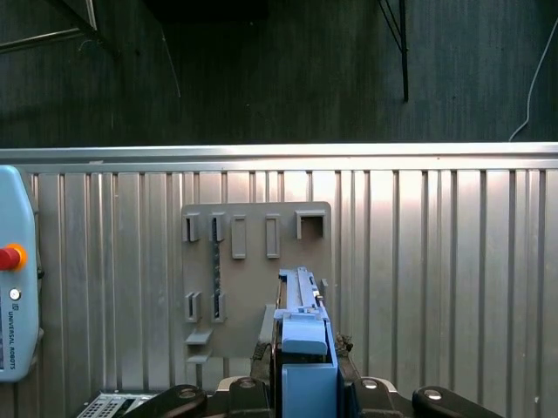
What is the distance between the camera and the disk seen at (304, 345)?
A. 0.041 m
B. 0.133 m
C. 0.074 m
B.
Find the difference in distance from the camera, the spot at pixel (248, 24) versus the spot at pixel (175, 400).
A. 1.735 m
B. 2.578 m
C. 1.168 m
C.
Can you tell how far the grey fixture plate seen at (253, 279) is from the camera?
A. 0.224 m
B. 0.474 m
B.
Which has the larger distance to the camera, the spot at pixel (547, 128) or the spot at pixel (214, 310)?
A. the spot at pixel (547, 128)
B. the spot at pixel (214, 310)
A.
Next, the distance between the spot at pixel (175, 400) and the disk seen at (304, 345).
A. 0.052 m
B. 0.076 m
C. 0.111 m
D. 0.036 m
A.
